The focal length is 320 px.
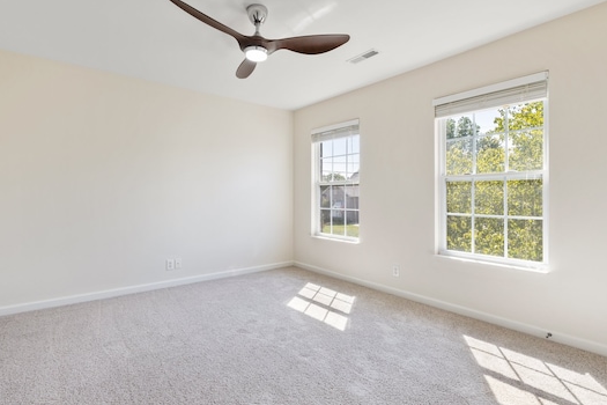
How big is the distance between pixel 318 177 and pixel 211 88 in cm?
197

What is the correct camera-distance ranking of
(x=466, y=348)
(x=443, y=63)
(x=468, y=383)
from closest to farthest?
(x=468, y=383)
(x=466, y=348)
(x=443, y=63)

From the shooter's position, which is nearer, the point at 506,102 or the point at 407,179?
the point at 506,102

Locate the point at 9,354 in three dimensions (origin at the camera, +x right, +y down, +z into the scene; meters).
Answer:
(-2.13, 1.10, 2.28)

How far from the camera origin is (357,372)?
215 centimetres

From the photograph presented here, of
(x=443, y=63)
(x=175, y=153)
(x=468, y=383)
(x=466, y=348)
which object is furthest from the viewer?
(x=175, y=153)

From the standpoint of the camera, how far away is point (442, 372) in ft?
7.10

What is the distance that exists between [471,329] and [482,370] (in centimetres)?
69

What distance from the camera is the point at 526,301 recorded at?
2741 millimetres

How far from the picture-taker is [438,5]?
7.56ft

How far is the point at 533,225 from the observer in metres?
2.77

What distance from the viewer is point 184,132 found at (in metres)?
4.06

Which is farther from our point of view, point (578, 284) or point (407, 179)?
point (407, 179)

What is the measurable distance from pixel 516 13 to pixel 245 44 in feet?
6.70

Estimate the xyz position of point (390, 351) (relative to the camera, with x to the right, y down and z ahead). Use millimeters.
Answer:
(643, 1106, 2436)

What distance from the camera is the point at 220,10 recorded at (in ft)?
7.60

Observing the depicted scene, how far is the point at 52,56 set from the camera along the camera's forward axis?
10.0ft

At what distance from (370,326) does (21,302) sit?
3349 mm

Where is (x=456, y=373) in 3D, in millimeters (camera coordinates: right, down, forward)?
(995, 1115, 2155)

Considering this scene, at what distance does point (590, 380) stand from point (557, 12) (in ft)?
8.42

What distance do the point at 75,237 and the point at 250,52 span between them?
2.70 m

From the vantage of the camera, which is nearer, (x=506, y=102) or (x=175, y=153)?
(x=506, y=102)

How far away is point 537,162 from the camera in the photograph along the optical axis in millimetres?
2744
